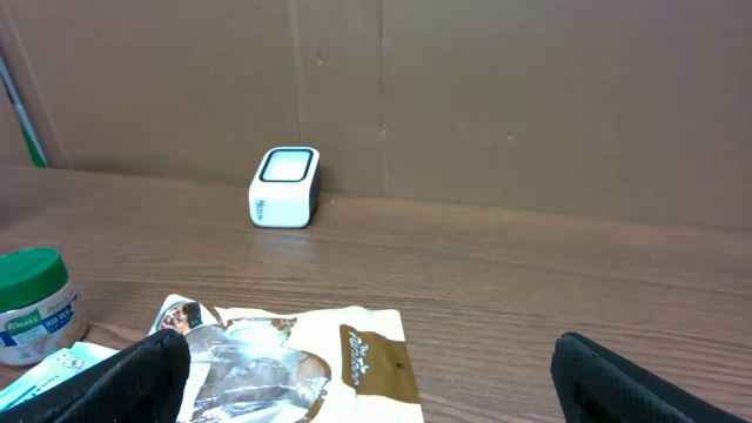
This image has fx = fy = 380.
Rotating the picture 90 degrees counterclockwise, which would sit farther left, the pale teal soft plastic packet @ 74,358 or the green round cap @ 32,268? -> the green round cap
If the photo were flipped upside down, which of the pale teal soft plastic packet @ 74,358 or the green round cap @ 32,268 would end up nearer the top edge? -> the pale teal soft plastic packet
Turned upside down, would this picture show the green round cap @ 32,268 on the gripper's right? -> yes
